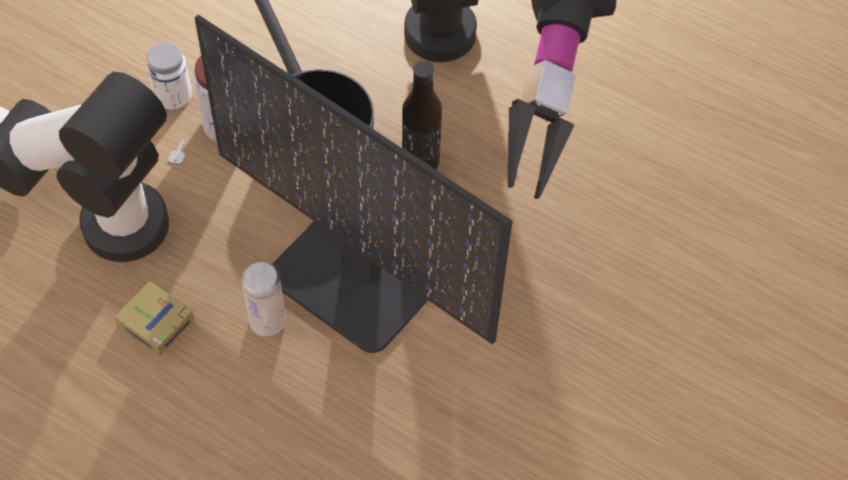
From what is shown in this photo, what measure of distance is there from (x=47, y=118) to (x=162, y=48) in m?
0.279

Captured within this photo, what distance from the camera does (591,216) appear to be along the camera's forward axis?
2.169 metres

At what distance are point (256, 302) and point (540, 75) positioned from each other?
0.504 metres

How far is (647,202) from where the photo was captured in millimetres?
2184

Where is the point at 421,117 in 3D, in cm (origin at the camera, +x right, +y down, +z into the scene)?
(-0.4, -18.1, 207.6)

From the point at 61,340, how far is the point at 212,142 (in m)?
0.403

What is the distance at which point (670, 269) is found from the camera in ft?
6.962

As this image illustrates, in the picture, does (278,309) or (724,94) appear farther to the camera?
(724,94)

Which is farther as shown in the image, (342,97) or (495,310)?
(342,97)

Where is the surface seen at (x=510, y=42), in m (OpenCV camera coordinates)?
(0.145, -0.330, 2.345)

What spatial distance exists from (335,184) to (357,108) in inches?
13.92

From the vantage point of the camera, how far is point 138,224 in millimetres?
2090

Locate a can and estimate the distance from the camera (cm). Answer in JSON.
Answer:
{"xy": [264, 298], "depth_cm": 194.8}

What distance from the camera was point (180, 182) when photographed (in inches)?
86.08

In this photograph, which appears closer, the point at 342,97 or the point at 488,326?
the point at 488,326

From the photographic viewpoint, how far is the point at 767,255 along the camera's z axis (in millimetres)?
2138

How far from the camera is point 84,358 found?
79.72 inches

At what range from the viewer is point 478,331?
6.346 feet

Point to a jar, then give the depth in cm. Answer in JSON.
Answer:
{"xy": [169, 75], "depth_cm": 218.4}
